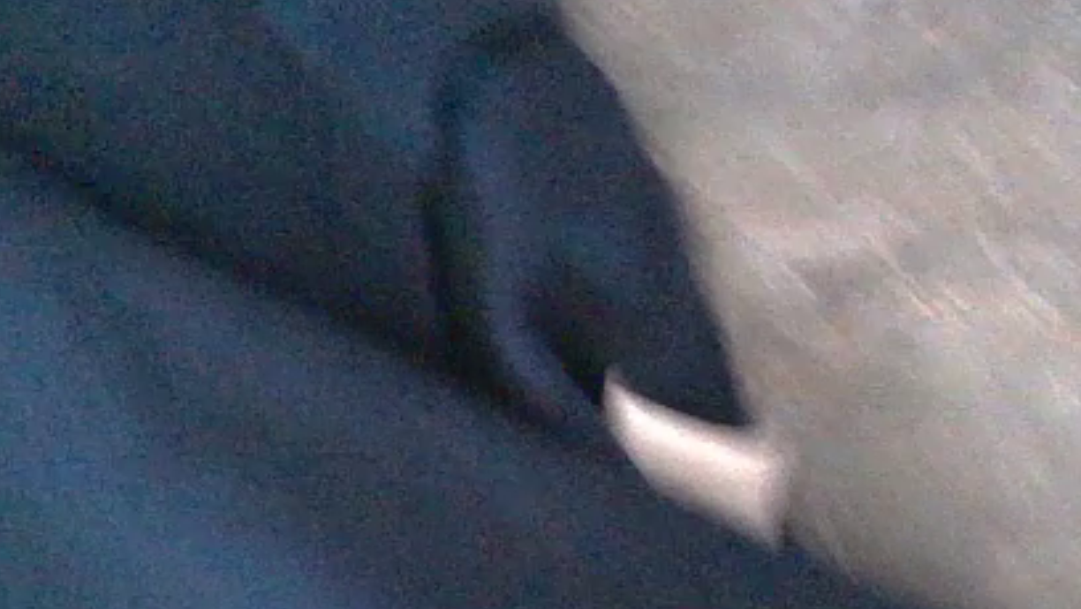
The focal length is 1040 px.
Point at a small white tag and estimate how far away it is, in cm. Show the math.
Position in the image: (692, 454)
Opposite edges: (608, 418), (788, 495)
Apparent size = √((788 - 608)² + (495 - 418)²) = 196 px
Physical size ≈ 3.1 cm
Distance = focal length · physical size / apparent size = 1040 · 3.1 / 196 = 16.4 cm
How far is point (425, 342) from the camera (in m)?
0.172
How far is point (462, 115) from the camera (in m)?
0.157
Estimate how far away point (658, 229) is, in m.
0.161
